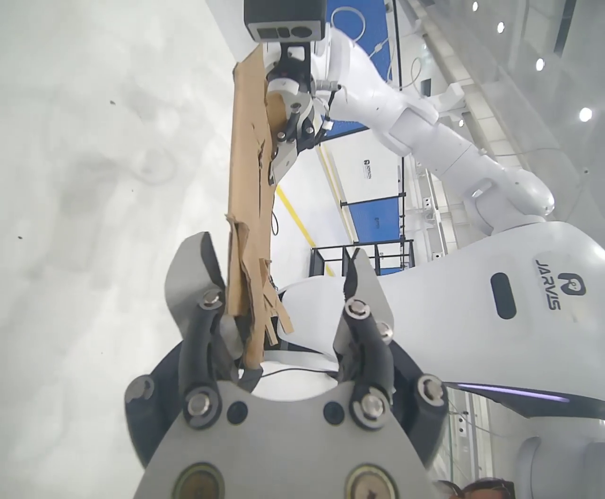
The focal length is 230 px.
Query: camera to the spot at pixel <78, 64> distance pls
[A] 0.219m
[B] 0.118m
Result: [A] 0.219m
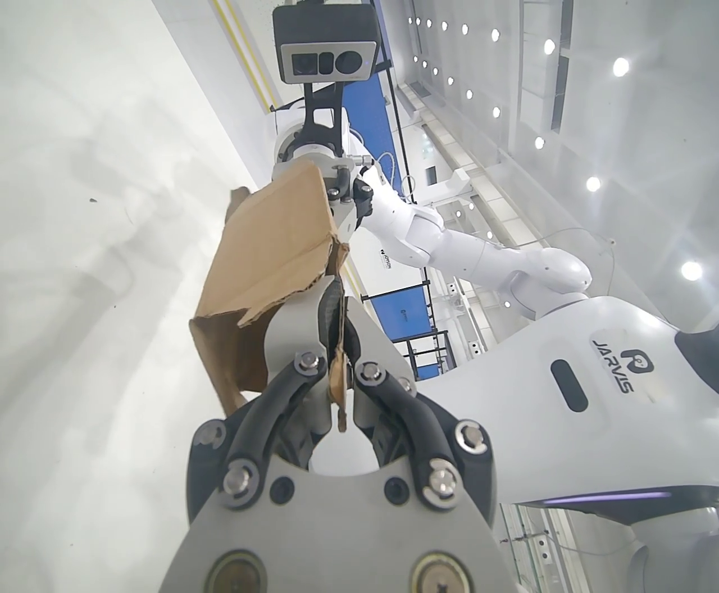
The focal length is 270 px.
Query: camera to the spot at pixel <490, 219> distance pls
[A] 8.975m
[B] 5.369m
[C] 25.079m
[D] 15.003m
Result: [B] 5.369m
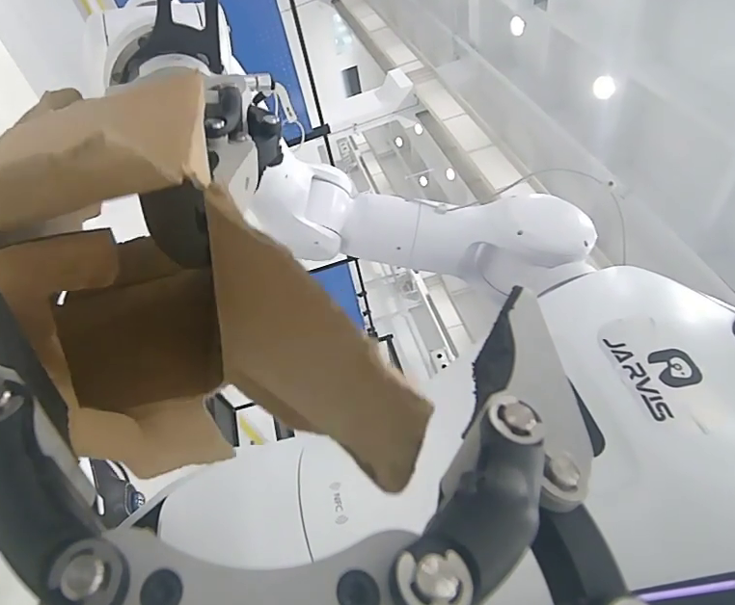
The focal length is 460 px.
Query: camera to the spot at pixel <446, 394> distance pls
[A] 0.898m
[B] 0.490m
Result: [B] 0.490m
